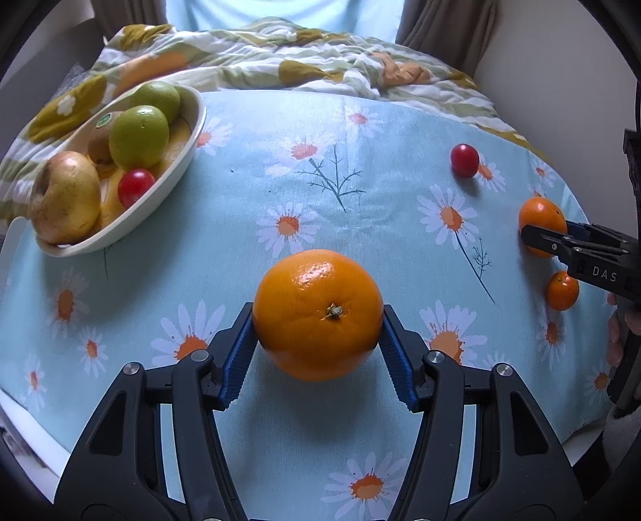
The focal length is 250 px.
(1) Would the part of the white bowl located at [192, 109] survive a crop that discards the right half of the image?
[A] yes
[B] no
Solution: A
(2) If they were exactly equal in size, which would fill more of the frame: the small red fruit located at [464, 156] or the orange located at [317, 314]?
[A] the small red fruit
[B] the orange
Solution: B
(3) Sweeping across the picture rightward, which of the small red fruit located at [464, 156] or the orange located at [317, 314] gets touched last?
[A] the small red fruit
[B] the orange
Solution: A
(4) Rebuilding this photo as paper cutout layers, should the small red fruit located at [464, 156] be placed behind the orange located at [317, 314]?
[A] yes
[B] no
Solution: A
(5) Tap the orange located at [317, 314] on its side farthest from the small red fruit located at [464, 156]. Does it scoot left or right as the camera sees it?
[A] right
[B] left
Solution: A
